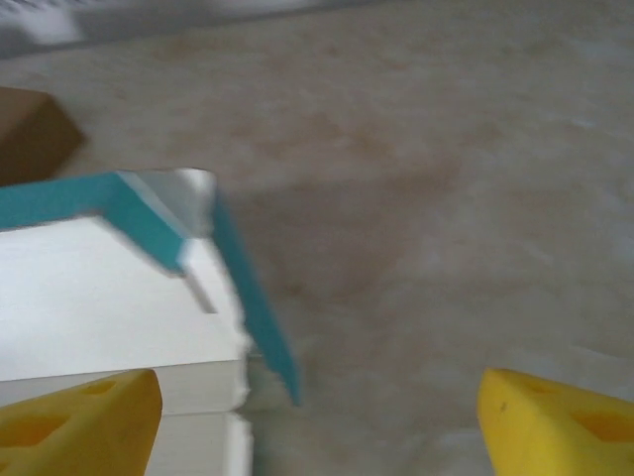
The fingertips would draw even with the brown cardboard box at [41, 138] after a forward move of 26.8 centimeters.
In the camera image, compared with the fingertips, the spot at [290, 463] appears lower.
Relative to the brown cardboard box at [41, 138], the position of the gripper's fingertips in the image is lower.
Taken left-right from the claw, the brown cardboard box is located 23.5 centimeters to the left.
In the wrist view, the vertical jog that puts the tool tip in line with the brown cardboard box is 0.9 centimeters up.
